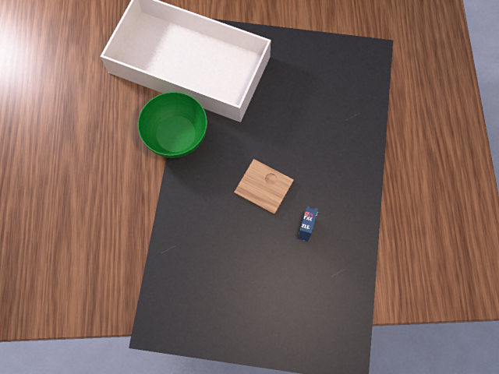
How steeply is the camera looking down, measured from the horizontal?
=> 72 deg
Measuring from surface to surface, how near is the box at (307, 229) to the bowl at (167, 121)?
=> 21.9 cm
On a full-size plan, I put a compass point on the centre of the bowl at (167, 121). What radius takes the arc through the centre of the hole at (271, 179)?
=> 19.7 cm
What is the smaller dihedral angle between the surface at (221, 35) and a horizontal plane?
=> 90 deg
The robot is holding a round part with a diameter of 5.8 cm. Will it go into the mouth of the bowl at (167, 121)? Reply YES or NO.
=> YES
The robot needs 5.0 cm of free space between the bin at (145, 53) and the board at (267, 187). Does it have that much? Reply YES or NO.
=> YES
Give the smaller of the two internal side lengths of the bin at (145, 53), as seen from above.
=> 14.2 cm
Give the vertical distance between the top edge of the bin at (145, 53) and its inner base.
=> 5.7 cm
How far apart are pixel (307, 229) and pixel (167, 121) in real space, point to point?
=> 33.8 cm
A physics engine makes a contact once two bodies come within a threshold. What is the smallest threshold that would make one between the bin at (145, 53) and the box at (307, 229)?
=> 21.3 cm
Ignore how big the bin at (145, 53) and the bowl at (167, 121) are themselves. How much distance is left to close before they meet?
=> 0.8 cm
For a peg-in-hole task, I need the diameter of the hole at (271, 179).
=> 2.2 cm
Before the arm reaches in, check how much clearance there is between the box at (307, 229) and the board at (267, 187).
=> 4.6 cm
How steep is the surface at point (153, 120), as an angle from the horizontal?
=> 49 deg
